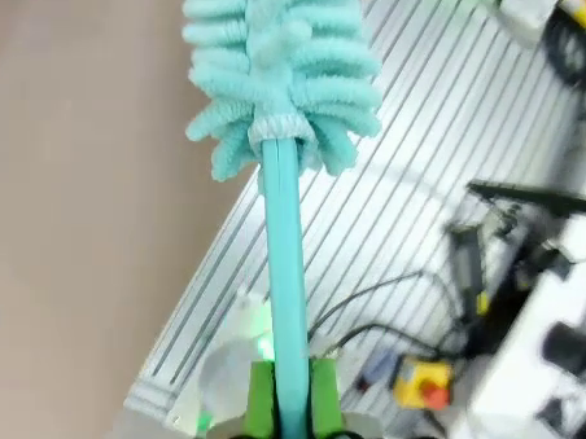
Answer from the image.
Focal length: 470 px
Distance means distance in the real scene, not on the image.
As the crow flies, the point at (283,372) to the point at (304,216) is 561 mm.
A string stretched from the point at (538,407) to the point at (572,288) would measure 230 mm.
The point at (572,288) appears at a camera distance of 716 mm.
The distance from the camera to the point at (538,407) is 743 mm.
The point at (563,109) and the point at (549,251) are 297 mm apart.
Comparing the point at (563,109) with the point at (304,216), the nearer to the camera is the point at (304,216).
The distance from the camera to the point at (549,251) comes out to 695 mm.
